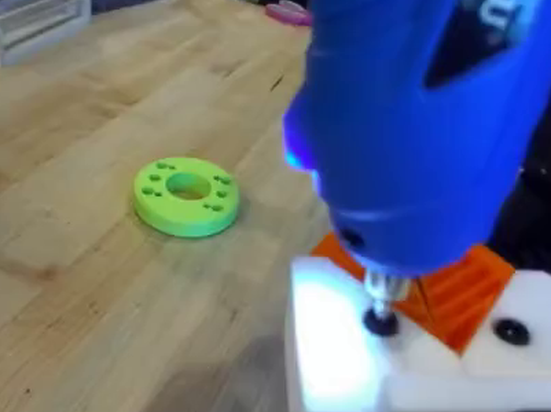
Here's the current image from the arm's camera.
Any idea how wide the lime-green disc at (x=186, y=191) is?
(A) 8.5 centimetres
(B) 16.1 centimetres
A
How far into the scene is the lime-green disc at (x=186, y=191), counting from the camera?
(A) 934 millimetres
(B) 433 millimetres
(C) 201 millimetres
B
